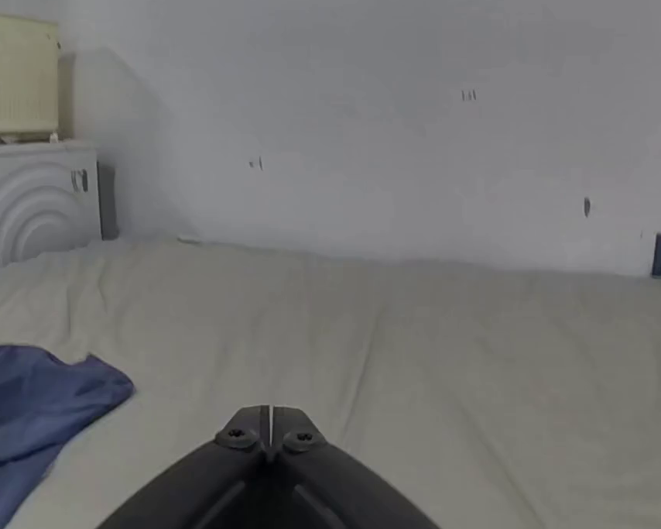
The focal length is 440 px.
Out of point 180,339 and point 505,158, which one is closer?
point 180,339

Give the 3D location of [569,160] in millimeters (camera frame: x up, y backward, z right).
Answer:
(259, -1060, 649)

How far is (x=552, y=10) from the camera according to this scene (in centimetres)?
96.8

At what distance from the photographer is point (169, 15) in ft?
4.281

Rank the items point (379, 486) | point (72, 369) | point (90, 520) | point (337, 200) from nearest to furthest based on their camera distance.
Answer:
point (379, 486) → point (90, 520) → point (72, 369) → point (337, 200)

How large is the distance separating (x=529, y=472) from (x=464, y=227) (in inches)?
34.35

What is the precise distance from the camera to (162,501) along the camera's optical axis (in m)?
0.070

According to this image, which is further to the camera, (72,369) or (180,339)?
(180,339)

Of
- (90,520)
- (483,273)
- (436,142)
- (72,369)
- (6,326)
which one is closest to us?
(90,520)

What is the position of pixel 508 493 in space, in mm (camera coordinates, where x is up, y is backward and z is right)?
(-219, -369, 174)

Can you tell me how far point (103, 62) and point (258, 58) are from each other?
710mm

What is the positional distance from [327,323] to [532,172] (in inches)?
29.00

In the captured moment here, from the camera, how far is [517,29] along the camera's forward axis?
1014 mm

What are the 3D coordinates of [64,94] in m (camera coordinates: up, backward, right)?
(0.712, -1.540, -1.123)

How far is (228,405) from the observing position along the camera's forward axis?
49.7 centimetres

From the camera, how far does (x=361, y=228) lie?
50.53 inches

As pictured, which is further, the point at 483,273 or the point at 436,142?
the point at 436,142

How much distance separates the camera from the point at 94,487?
341 mm

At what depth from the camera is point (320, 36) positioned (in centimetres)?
118.0

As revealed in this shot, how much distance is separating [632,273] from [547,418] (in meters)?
0.847

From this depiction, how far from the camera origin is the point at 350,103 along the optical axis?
120.6cm

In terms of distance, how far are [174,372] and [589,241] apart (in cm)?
108.3

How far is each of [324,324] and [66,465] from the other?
18.28 inches
